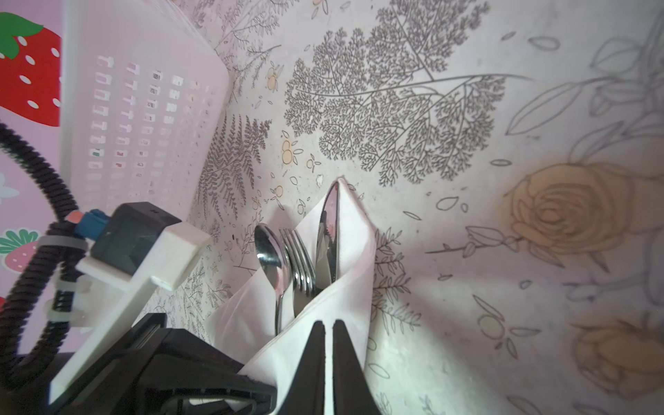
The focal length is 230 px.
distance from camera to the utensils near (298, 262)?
145 millimetres
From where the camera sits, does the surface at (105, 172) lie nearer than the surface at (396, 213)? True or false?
false
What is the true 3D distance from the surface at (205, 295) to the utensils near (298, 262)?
173 millimetres
